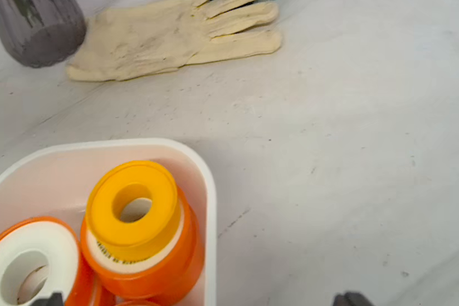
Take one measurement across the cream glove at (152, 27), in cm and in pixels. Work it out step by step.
Physical size ≈ 23.5 cm
Edges: (84, 40), (276, 5)
Size in the image = √((276 - 84)² + (40 - 5)²) = 195 px
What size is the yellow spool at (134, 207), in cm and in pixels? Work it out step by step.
Physical size ≈ 6.0 cm
Edges: (103, 176), (169, 242)
Size in the image = √((169 - 103)² + (242 - 176)²) = 93 px
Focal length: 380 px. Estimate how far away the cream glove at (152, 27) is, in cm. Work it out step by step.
Depth = focal length · physical size / size in the image = 380 · 23.5 / 195 = 45.8 cm
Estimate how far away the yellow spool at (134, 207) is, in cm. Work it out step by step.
Depth = focal length · physical size / size in the image = 380 · 6.0 / 93 = 24.5 cm
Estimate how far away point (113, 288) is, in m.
0.225
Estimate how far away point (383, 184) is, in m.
0.284
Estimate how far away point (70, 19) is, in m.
0.458
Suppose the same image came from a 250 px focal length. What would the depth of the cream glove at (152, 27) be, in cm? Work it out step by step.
Depth = focal length · physical size / size in the image = 250 · 23.5 / 195 = 30.1 cm
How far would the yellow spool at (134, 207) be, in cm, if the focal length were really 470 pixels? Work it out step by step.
Depth = focal length · physical size / size in the image = 470 · 6.0 / 93 = 30.3 cm
